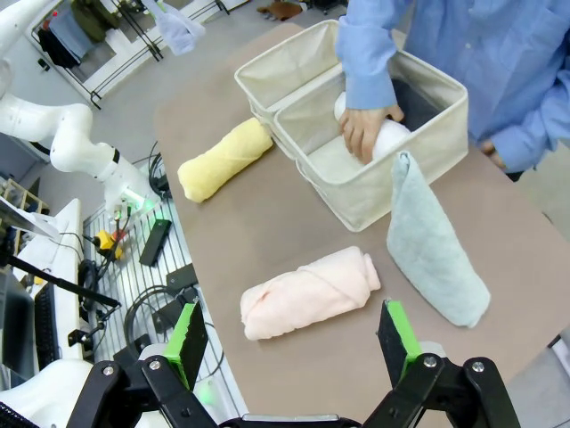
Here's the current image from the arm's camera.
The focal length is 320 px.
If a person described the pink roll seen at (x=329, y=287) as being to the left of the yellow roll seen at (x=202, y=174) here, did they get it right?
no
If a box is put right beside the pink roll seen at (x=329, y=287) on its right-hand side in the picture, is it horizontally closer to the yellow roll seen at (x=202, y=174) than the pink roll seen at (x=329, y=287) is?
no
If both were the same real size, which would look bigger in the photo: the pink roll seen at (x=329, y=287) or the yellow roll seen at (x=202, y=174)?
the pink roll
